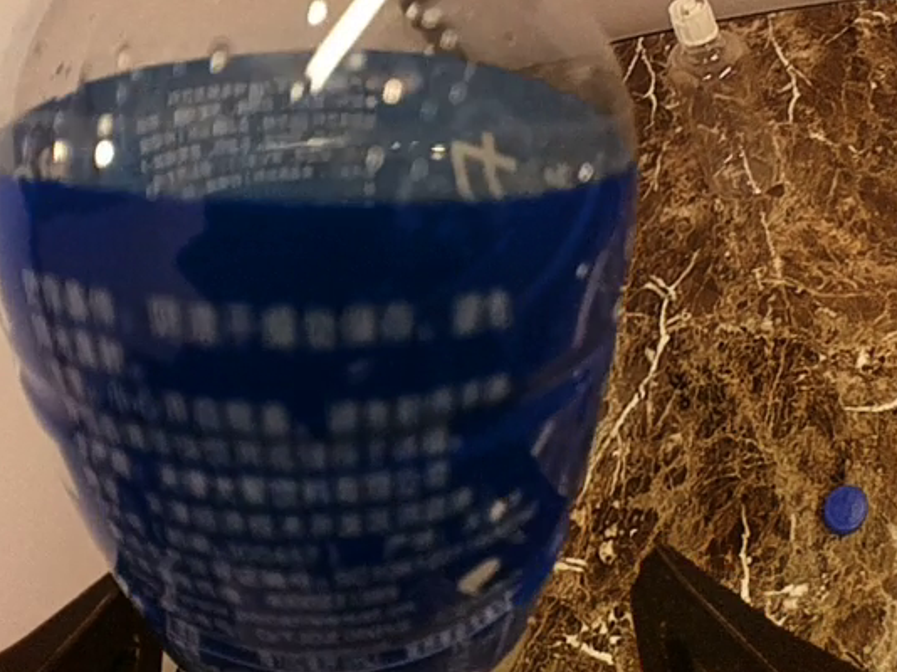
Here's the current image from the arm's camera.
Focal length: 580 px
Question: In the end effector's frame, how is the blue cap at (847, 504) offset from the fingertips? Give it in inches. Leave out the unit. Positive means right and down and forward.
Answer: 11, 6, 5

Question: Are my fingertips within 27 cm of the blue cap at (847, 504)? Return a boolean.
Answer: false

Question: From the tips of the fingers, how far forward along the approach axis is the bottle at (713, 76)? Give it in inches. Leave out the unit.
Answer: 13

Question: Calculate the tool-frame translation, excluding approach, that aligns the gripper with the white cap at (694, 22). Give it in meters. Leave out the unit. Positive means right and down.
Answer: 0.21, -0.12

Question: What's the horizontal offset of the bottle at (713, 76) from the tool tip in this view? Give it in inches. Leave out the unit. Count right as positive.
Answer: 9

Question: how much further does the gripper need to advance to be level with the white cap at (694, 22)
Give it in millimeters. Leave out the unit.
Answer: 324

